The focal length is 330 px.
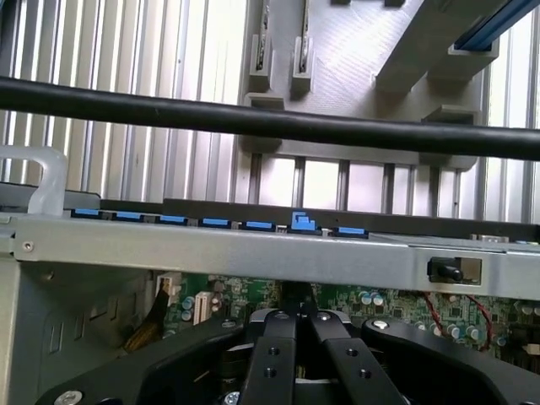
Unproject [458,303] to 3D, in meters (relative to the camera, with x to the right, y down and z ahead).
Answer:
(0.152, 0.078, 0.265)

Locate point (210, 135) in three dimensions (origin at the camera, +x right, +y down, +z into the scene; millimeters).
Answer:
(-54, -65, 304)

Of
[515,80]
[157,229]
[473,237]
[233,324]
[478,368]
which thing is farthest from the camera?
[515,80]

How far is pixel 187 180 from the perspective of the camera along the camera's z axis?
30.2 centimetres

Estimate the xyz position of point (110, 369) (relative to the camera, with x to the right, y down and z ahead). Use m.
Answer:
(-0.040, 0.040, 0.082)

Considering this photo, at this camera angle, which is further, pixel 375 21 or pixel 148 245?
pixel 375 21

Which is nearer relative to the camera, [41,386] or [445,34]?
[41,386]

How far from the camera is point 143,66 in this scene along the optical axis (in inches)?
12.22

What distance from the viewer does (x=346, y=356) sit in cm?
8.7

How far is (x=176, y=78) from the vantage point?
0.31m

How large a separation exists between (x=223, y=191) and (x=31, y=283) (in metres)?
0.18

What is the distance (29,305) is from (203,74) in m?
0.24

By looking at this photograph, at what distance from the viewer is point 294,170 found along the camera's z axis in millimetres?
299

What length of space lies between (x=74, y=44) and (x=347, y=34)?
10.14 inches

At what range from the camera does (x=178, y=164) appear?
30.4 centimetres

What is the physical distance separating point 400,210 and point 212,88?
20.3 cm

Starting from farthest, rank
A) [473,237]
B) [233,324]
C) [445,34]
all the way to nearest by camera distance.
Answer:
[473,237], [445,34], [233,324]

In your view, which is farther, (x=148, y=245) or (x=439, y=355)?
(x=148, y=245)

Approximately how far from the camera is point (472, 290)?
12.3 cm

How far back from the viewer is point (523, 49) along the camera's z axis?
294 millimetres

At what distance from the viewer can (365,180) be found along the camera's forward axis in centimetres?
29.5

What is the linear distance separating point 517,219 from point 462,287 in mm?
219

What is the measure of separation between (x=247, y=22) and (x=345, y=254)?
26.8 cm
